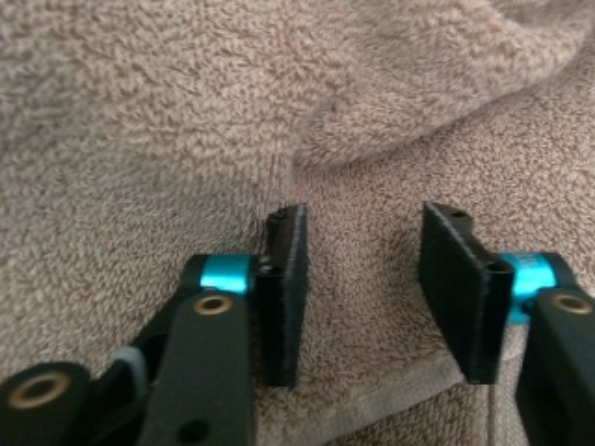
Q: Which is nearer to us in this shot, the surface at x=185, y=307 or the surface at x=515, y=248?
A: surface at x=185, y=307
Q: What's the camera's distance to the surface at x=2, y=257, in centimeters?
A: 9.4
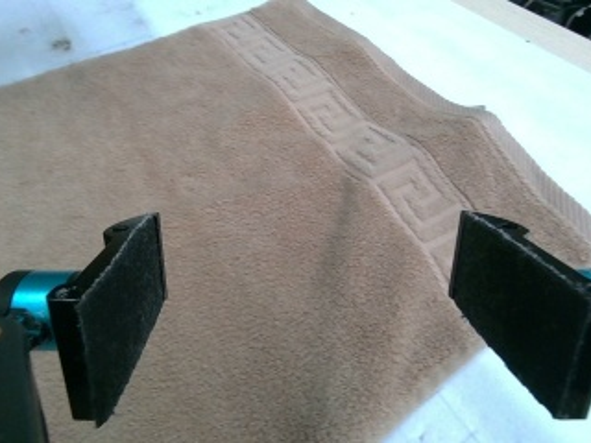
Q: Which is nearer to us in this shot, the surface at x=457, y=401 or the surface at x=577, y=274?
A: surface at x=577, y=274
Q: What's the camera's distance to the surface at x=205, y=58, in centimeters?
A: 32.5
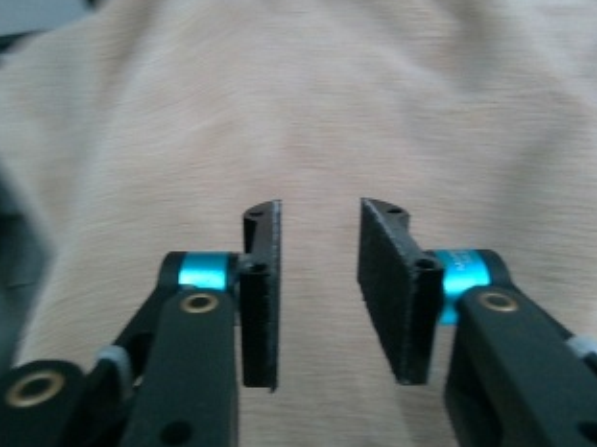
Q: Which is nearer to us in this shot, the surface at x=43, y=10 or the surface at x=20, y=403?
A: surface at x=20, y=403
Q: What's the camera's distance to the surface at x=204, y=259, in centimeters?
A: 8.0
